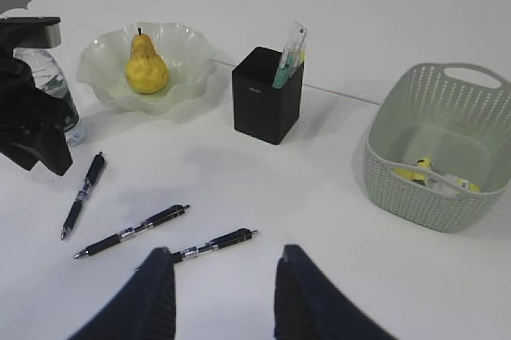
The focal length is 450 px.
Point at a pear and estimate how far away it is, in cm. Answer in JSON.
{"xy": [146, 62], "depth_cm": 70.5}
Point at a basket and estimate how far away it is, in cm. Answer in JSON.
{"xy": [410, 192], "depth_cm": 49.6}
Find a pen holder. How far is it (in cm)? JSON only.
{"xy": [267, 93], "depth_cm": 58.6}
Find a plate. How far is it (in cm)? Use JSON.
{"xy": [103, 56], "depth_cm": 76.4}
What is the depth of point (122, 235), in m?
0.545
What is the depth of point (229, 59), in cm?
80.5
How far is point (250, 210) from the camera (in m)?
0.570
